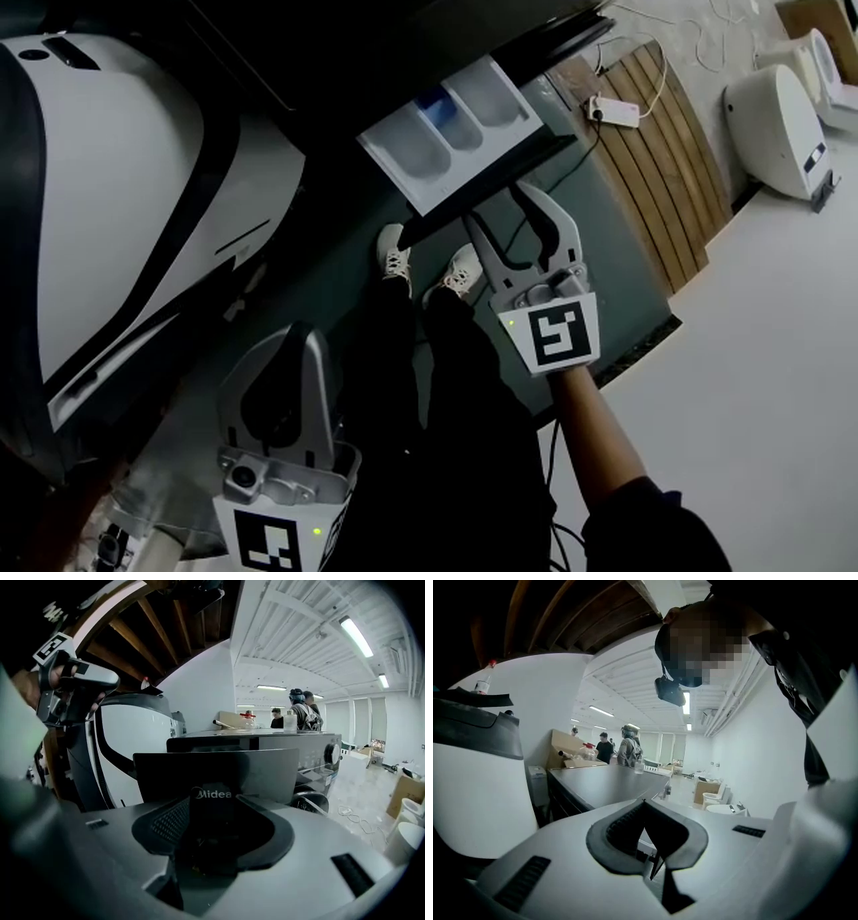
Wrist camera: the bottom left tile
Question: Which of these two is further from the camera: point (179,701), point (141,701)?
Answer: point (179,701)

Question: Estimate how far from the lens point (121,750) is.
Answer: 31.9 centimetres

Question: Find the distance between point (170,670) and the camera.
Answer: 127.7 centimetres

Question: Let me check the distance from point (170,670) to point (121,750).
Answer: 160.3 centimetres

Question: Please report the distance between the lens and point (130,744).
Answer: 33.6 centimetres

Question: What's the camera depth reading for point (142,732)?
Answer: 35.8 centimetres

